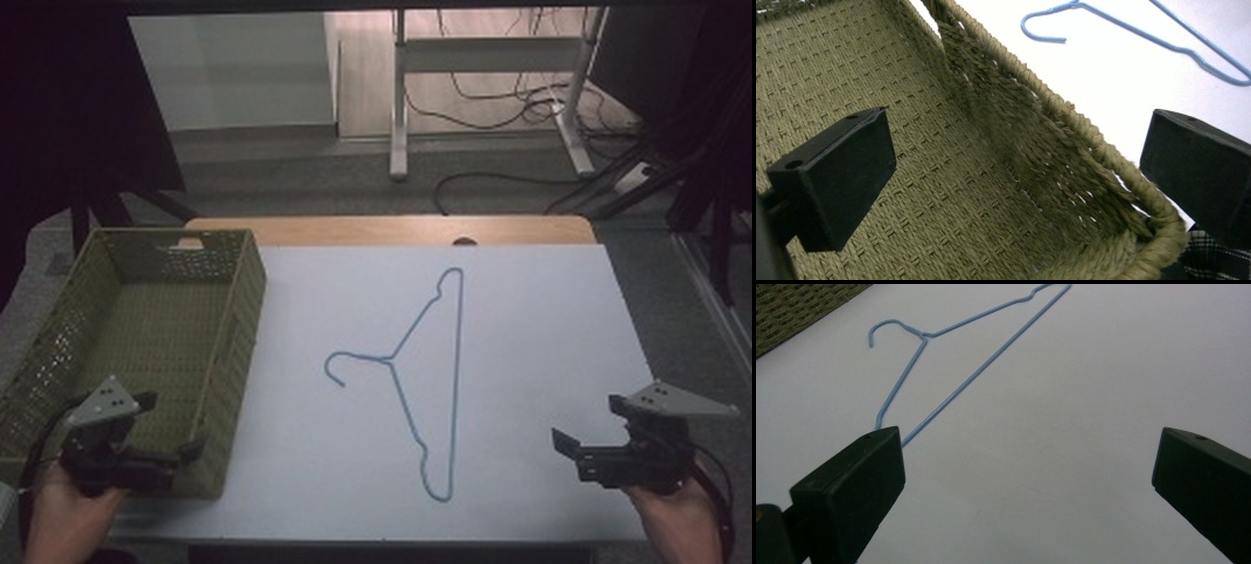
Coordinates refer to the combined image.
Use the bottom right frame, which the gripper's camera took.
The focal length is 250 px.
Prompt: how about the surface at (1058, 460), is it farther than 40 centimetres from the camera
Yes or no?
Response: No

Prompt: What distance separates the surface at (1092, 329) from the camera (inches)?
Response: 12.0 inches

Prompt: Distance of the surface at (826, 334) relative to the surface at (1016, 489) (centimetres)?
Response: 37.3 centimetres

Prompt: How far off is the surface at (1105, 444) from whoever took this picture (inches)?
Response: 8.5 inches

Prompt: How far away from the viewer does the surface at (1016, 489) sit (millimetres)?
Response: 204 millimetres

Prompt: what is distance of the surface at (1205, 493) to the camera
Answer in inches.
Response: 2.9 inches

